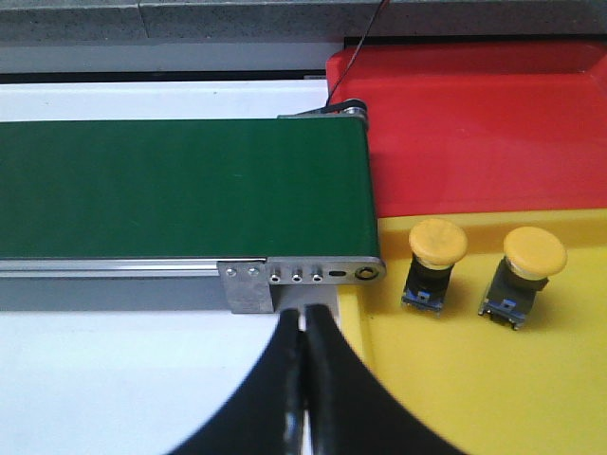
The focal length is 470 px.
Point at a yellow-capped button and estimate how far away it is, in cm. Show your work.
Location: (439, 242)
Opposite edges: (410, 242), (467, 242)
Span in pixels = 467 - 410 = 57 px
True span ≈ 3.7 cm
Distance from the camera = focal length × true span / span in pixels = 470 × 3.7 / 57 = 30.5 cm
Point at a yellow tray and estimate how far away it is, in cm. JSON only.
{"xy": [498, 389], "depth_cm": 31.8}
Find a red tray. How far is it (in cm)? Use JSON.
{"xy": [486, 127], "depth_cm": 49.6}
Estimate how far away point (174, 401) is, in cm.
32.4
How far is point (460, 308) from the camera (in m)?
0.361
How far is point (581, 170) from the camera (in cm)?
45.1
